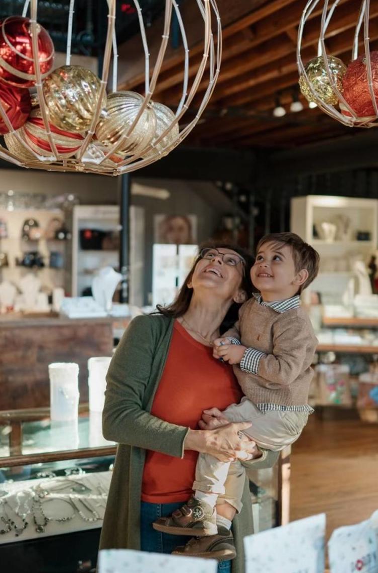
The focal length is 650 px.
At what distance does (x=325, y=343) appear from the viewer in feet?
21.8

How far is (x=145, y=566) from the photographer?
44.5 inches

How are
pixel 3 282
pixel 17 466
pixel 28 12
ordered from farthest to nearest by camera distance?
1. pixel 3 282
2. pixel 28 12
3. pixel 17 466

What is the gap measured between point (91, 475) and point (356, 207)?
654cm

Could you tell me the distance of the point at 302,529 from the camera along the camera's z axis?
128cm

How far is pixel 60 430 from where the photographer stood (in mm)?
2599

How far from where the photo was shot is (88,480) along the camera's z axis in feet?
8.63

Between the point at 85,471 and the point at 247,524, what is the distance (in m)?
0.92

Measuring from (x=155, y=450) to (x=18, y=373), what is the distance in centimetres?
216

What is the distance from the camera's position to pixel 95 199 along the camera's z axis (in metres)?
9.22

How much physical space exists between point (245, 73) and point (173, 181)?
17.4ft

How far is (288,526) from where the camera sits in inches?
50.2

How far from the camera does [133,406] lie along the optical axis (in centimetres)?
179

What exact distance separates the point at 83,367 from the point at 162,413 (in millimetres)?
2068

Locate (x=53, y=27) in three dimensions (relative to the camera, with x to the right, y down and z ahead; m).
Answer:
(-1.47, -2.80, 6.91)

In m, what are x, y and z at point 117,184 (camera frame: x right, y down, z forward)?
(-1.06, -1.49, 9.46)

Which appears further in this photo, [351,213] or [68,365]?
[351,213]

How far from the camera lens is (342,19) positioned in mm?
3454

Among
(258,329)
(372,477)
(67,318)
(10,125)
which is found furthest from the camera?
(372,477)

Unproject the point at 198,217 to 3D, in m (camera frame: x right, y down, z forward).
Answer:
(0.16, -1.14, 10.68)

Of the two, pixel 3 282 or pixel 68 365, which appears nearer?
pixel 68 365

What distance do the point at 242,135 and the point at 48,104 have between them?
725cm
